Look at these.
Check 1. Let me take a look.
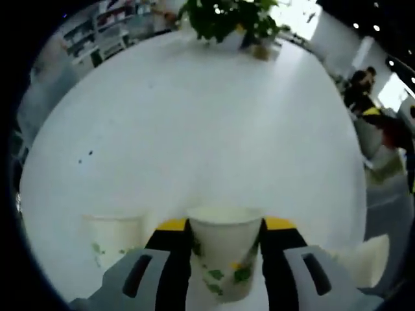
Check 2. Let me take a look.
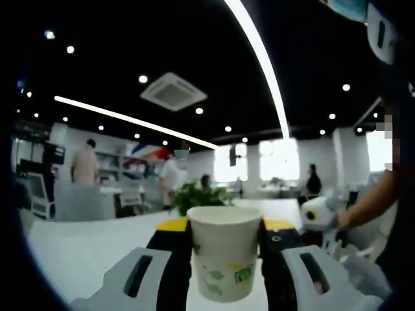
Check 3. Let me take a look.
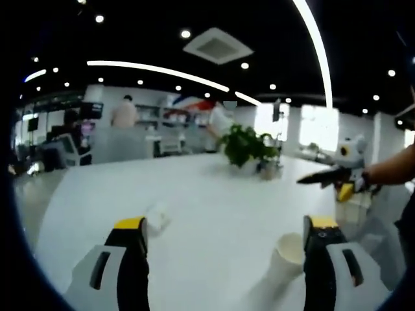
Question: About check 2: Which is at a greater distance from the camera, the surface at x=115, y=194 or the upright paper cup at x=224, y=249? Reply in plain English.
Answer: Looks like the surface at x=115, y=194.

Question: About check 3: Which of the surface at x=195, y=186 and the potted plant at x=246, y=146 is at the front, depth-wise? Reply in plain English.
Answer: It looks like the surface at x=195, y=186 is nearer.

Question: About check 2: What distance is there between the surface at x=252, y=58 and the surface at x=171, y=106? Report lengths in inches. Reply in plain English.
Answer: Roughly 70.2 inches in a straight line.

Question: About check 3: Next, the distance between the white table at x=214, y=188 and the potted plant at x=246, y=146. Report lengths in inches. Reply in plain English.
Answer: roughly 11.2 inches

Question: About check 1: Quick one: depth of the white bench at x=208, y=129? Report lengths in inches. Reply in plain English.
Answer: It's about 8.5 inches away.

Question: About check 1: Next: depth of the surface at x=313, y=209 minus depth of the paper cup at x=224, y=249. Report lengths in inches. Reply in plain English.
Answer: 3.6 inches, approximately.

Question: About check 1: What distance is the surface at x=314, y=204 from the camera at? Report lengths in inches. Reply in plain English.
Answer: Estimated at 6.8 inches.

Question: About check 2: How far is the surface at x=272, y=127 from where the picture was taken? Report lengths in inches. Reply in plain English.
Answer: Its depth is about 182.0 inches.

